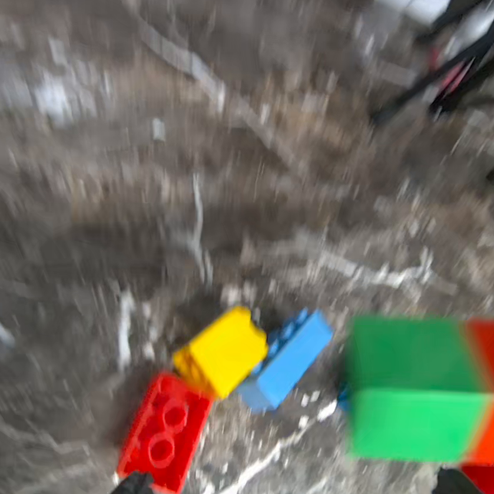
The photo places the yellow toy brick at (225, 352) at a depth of 22.3 cm.
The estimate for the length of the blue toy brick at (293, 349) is 7.1 cm.
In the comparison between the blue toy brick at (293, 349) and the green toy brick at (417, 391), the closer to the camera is the green toy brick.
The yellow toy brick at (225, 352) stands 3.2 cm high.
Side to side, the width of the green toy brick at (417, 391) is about 3.9 cm.
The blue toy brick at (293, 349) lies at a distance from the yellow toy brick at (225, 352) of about 4.5 cm.
